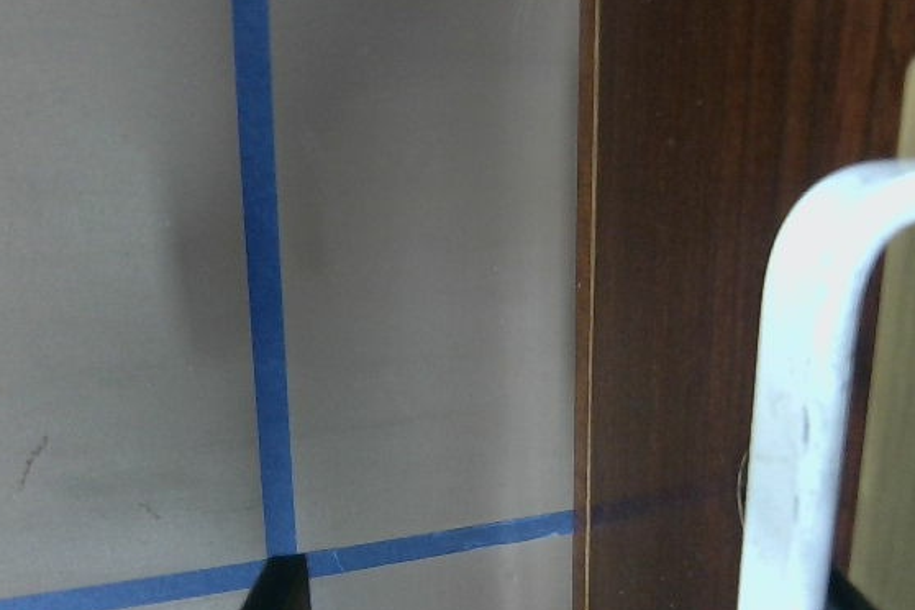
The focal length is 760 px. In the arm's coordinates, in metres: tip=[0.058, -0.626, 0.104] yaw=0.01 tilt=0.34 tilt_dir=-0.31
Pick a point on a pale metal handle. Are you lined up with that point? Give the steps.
Pale metal handle: at (801, 441)
Spot straight below the gripper: (411, 397)
Gap right in the picture ≈ 0.033 m
Gap up in the picture ≈ 0.037 m (as if seen from straight overhead; perspective puts the point's pixel below the landing spot)
Picture right, in the arm's axes = (cos(yaw), sin(yaw)) = (cos(0.01), sin(0.01)) = (1.000, 0.010)
Picture up, in the arm's axes = (-sin(yaw), cos(yaw)) = (-0.010, 1.000)
Move = gap right · picture right + gap up · picture up = 0.033 · (1.000, 0.010) + 0.037 · (-0.010, 1.000) = (0.033, 0.037) m
Goal = tip + move = (0.058, -0.626) + (0.033, 0.037) = (0.091, -0.589) m
Distance to move = √(0.033² + 0.037²) = 0.050 m
Lined up (within 0.02 m)? 0.050 ≥ 0.02, so no
